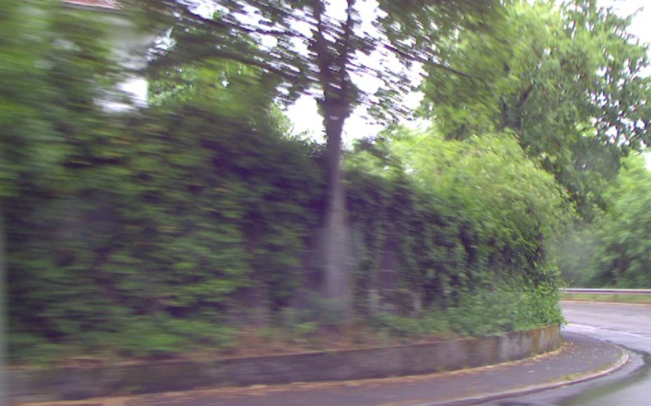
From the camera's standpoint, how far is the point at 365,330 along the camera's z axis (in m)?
11.4

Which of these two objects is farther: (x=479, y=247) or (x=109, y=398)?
(x=479, y=247)

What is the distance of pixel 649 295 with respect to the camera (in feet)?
130

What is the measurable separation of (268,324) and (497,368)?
4.15 meters

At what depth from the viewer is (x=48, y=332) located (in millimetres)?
8987

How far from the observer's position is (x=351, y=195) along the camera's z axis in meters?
12.4

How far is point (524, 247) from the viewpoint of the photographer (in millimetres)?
20031

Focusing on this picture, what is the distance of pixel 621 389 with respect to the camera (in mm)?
10811

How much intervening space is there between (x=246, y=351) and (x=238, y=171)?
2543 millimetres

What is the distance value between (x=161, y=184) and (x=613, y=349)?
37.3 feet

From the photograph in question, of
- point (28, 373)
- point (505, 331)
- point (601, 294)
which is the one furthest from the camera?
point (601, 294)

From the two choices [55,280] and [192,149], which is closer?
[55,280]

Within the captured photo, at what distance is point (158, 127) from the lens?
10068mm

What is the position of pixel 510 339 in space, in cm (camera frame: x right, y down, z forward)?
(378, 268, 1516)

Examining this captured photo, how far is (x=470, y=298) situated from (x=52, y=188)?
8.14 meters

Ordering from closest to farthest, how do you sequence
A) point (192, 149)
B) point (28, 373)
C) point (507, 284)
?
1. point (28, 373)
2. point (192, 149)
3. point (507, 284)

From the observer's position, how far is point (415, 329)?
12426mm

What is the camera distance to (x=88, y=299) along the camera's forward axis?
364 inches

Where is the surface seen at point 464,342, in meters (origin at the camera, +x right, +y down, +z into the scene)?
(2.50, 2.41, 13.37)

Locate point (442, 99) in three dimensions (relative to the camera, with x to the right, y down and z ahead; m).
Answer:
(2.21, -1.86, 14.47)

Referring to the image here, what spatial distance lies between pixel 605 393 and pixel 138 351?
6.48 m

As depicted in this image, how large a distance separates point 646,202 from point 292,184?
38204 mm

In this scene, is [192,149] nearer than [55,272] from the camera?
No
